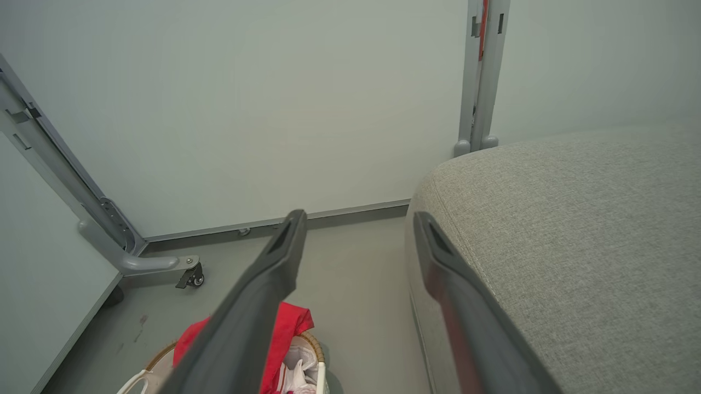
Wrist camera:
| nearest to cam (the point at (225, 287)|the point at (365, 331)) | The point at (365, 331). |
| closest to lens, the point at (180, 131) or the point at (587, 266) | The point at (587, 266). |
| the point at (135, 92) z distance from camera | 0.564 m. |
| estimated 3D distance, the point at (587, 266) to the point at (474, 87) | 0.506 m. |
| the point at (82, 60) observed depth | 0.517 m. |
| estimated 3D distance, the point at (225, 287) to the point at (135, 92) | 0.506 m. |
